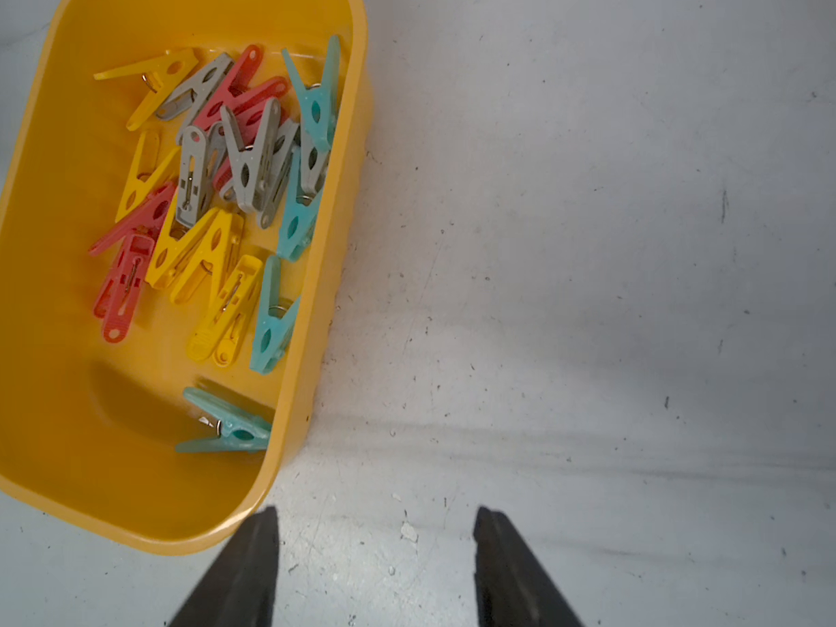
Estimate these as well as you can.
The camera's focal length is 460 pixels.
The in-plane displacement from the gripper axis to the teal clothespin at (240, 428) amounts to 2.8 in left and 3.1 in down.
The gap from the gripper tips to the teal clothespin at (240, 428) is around 6.0 in.
